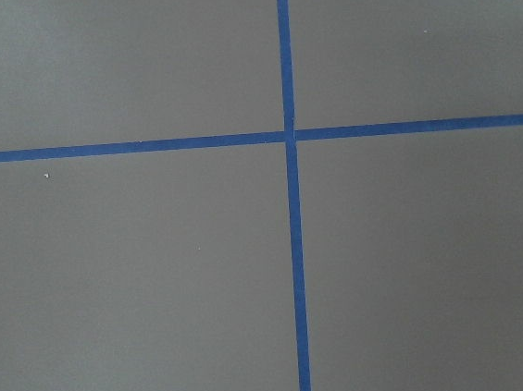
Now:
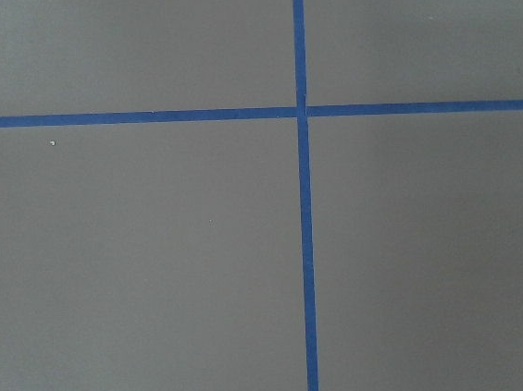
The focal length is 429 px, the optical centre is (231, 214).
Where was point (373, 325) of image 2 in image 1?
[370, 356]
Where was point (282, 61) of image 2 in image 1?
[269, 85]
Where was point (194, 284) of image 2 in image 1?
[185, 312]
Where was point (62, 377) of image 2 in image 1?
out of view
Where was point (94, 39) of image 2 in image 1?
[84, 72]
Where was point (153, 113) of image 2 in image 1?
[141, 142]
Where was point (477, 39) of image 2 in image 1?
[476, 51]
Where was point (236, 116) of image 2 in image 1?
[223, 142]
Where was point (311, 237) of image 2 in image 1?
[302, 264]
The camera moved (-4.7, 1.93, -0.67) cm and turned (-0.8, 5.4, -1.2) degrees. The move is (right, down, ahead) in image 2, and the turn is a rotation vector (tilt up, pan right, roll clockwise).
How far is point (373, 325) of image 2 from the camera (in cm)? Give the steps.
Same point in image 1: (370, 356)
Lens distortion: small
Corrected for the turn = (370, 356) rotated by (0.8, -5.4, 1.2) degrees = (323, 348)
Parallax in x = 323 − 373 = -50 px
Pixels from centre = 323 − 231 = 92 px
Depth = (focal length × move right − pixels from centre × move ahead) / parallax = (429 × (-4.7) − 92 × (-0.67)) / (-50) = (-2016.3 − (-61.64)) / (-50) = -1954.66 / (-50) = 39.1 cm
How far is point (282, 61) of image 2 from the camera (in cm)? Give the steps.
Same point in image 1: (269, 85)
Lens distortion: small
Corrected for the turn = (269, 85) rotated by (0.8, -5.4, 1.2) degrees = (231, 79)
Parallax in x = 231 − 282 = -51 px
Pixels from centre = 231 − 231 = 0 px
Depth = (focal length × move right − pixels from centre × move ahead) / parallax = (429 × (-4.7) − 0 × (-0.67)) / (-51) = (-2016.3 − 0) / (-51) = -2016.3 / (-51) = 39.5 cm
